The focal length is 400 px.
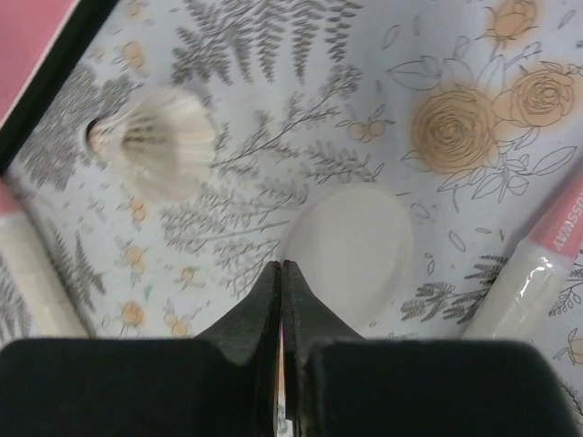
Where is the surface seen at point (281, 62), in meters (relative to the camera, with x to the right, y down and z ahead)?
(-0.005, -0.086, 0.219)

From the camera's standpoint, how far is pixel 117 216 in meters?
0.27

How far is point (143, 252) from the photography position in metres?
0.27

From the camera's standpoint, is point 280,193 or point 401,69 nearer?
point 401,69

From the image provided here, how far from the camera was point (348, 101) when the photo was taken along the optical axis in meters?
0.21

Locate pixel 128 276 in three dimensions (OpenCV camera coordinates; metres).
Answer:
(-0.113, 0.040, 0.271)

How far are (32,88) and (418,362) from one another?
0.998ft

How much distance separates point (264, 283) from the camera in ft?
0.38

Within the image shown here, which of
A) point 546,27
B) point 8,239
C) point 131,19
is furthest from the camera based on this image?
point 8,239

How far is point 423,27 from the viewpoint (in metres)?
0.20

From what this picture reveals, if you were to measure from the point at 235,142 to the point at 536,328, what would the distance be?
0.630 feet

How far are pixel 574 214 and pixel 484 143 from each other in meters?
0.05

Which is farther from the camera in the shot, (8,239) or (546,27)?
(8,239)

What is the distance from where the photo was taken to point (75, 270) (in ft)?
0.93

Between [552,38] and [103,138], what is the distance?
0.754 ft

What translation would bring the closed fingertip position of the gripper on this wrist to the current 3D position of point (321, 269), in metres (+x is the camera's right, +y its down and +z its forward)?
(0.020, 0.009, 0.076)

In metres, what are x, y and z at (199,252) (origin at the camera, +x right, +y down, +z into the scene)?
(-0.060, 0.022, 0.252)

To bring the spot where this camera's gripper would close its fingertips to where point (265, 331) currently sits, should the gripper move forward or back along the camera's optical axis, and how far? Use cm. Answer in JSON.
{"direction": "back", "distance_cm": 6.6}

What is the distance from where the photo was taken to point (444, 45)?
195 mm

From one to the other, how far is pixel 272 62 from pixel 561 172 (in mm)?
157

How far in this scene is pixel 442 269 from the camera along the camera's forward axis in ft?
0.70

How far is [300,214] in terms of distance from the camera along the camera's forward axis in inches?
9.03

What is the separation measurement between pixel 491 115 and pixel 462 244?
6.6 centimetres

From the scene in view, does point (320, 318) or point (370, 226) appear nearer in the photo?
point (320, 318)

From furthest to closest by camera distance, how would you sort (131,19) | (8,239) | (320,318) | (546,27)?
(8,239), (131,19), (546,27), (320,318)

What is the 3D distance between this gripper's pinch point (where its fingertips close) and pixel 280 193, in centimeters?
8.9

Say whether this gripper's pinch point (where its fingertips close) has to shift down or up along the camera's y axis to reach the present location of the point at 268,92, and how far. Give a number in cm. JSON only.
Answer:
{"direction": "up", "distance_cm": 9.1}
